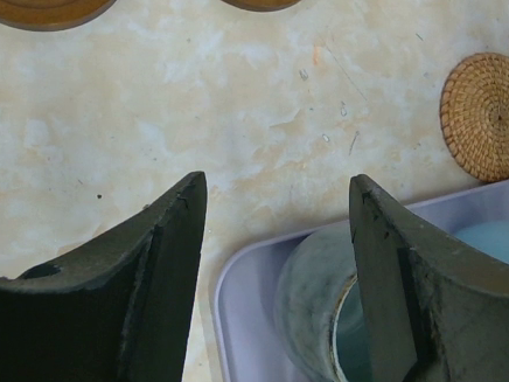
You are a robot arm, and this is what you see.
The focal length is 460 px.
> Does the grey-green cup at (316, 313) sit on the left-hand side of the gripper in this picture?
Nope
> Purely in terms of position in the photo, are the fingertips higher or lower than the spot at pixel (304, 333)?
Higher
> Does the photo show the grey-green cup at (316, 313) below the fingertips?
Yep
